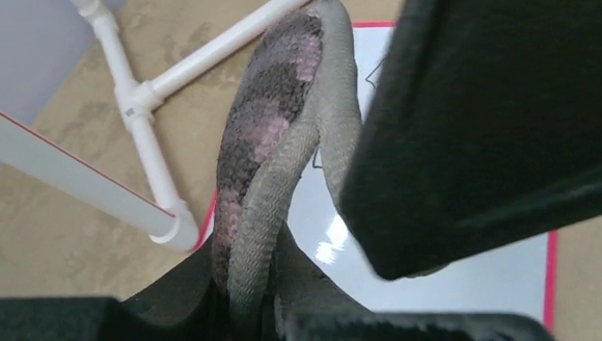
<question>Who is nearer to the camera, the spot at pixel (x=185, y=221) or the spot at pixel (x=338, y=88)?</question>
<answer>spot at pixel (x=338, y=88)</answer>
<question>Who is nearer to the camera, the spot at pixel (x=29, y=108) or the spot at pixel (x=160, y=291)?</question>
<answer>spot at pixel (x=160, y=291)</answer>
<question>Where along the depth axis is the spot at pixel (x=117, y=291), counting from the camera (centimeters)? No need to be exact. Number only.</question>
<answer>45</answer>
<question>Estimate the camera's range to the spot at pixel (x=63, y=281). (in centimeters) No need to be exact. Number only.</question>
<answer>48</answer>
